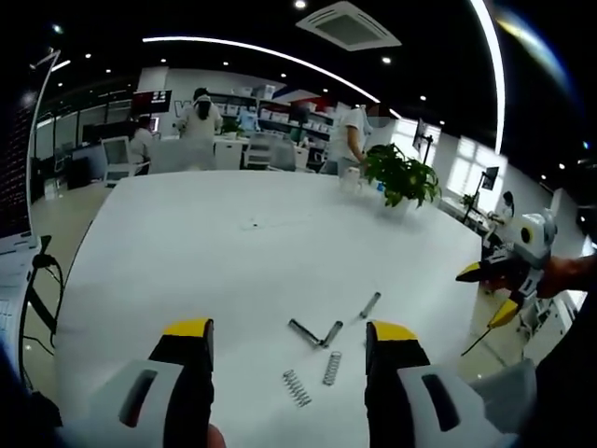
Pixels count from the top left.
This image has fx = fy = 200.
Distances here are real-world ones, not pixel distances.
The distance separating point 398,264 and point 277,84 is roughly 608 cm.
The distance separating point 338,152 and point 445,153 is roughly 455 cm.
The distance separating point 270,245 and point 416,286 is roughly 39 cm.
